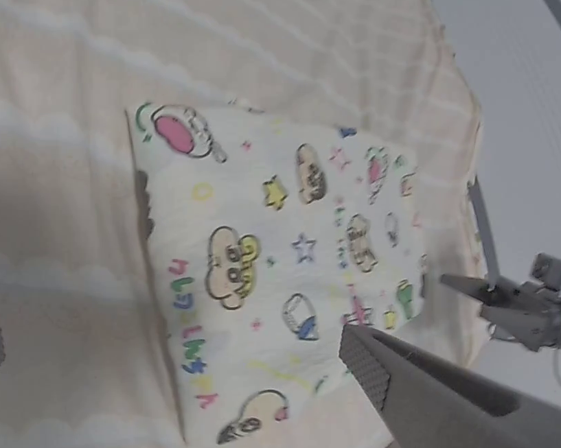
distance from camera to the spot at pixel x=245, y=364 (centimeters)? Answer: Roughly 19.2 centimeters from the viewpoint.
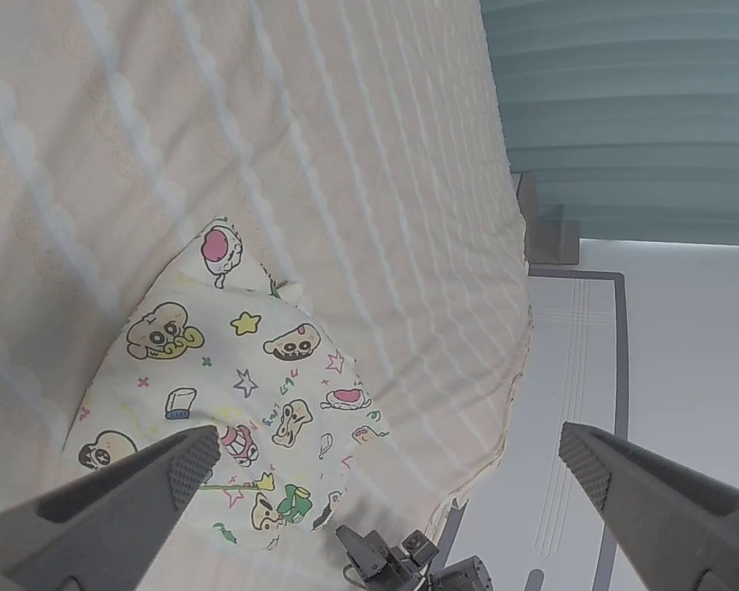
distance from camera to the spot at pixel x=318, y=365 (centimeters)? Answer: Roughly 33.7 centimeters from the viewpoint.
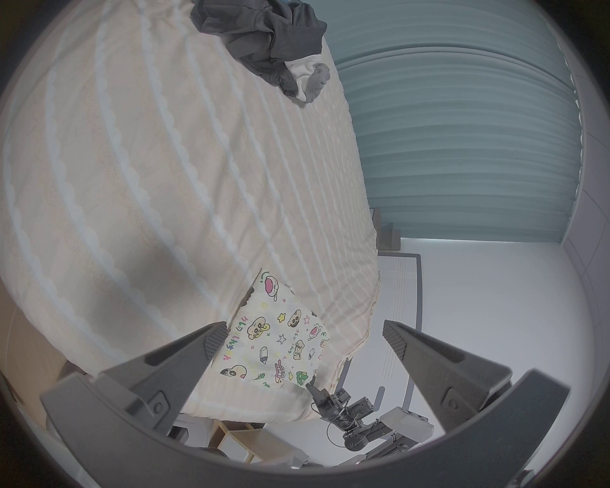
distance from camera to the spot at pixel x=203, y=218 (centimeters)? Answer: Roughly 21.7 centimeters from the viewpoint.
